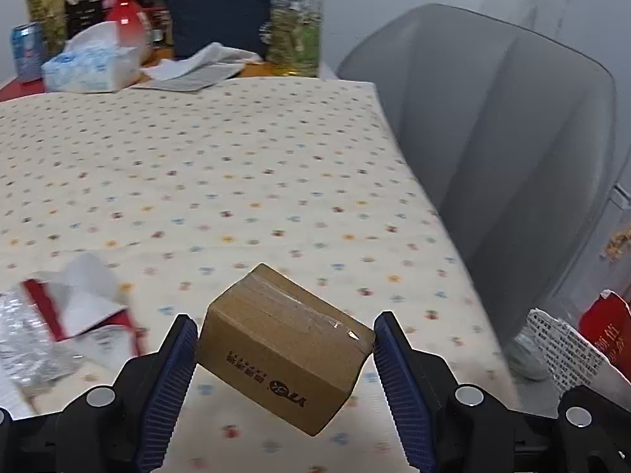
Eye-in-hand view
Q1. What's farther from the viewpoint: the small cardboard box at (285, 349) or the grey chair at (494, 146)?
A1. The grey chair.

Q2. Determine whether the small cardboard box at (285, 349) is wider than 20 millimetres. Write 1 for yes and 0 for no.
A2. 1

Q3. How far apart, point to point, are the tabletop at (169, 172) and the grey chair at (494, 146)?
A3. 453 millimetres.

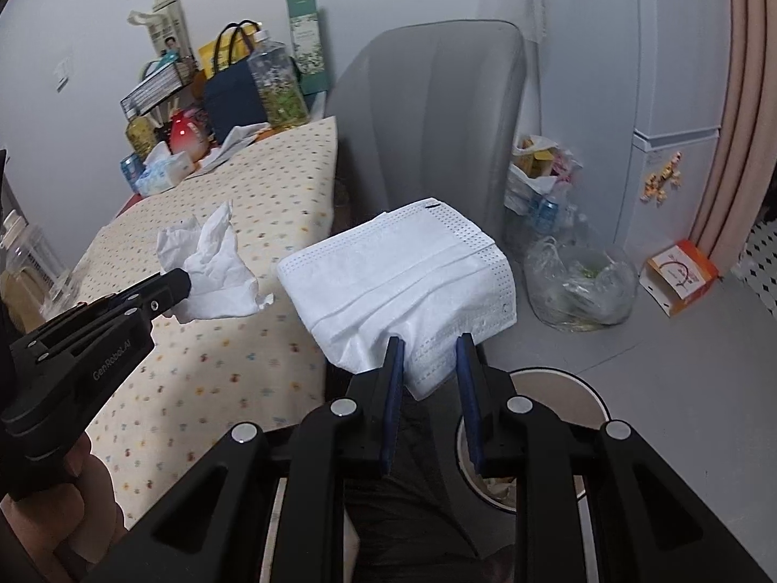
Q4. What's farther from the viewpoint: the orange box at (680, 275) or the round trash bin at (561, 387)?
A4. The orange box.

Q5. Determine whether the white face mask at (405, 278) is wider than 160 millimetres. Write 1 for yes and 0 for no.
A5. 0

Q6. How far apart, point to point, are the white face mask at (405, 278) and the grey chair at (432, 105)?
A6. 458 millimetres.

